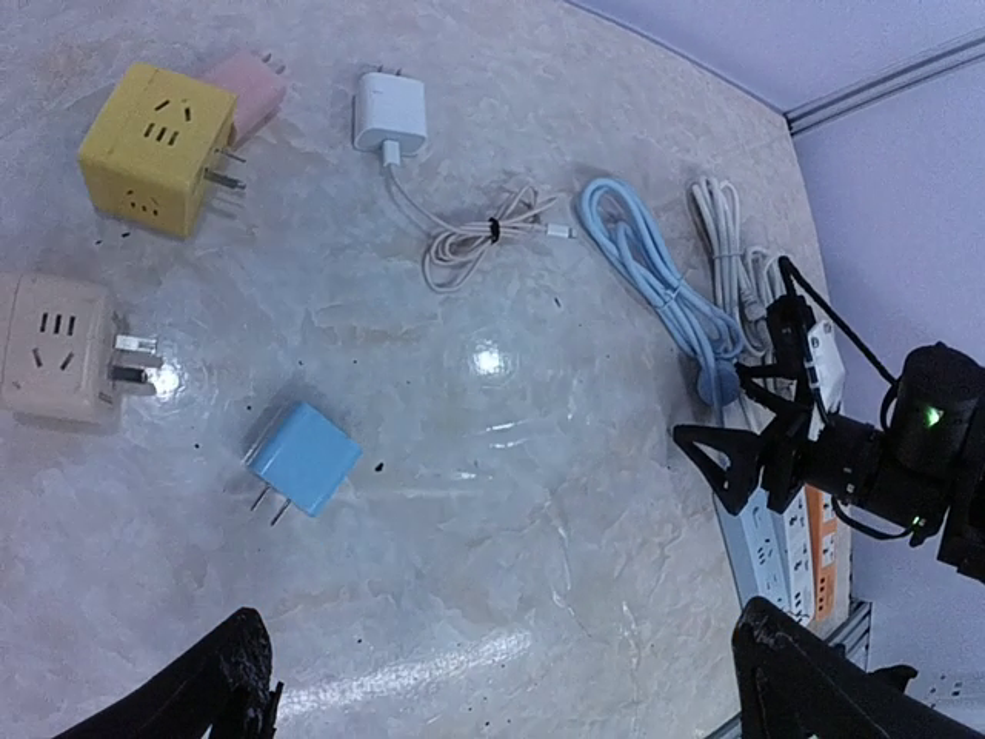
Tearing strips off a print of this image starting at its top, which of the yellow cube adapter at pixel (159, 134) or the beige cube adapter at pixel (63, 373) is torn away first?
A: the yellow cube adapter
B: the beige cube adapter
A
Coming at the beige cube adapter at pixel (63, 373) from the side opposite the gripper: is that from the left or right in the image?
A: left
B: right
A
Turned upside down by a half turn, would the image show the yellow cube adapter at pixel (159, 134) in its left half?
A: no
B: yes
A
